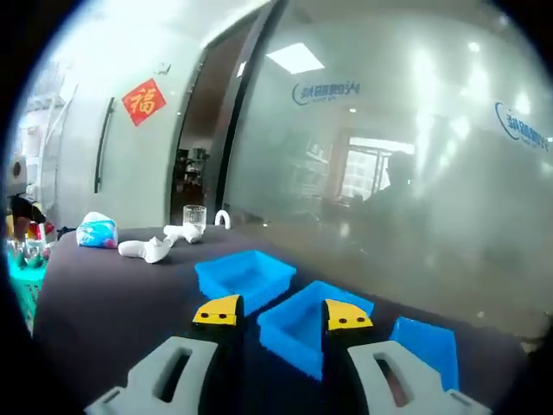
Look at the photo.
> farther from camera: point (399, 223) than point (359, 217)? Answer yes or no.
no
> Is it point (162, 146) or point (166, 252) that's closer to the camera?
In the depth comparison of point (162, 146) and point (166, 252), the closer one is point (166, 252).
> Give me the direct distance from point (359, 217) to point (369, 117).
The distance from point (359, 217) to point (369, 117) is 26.8 centimeters.
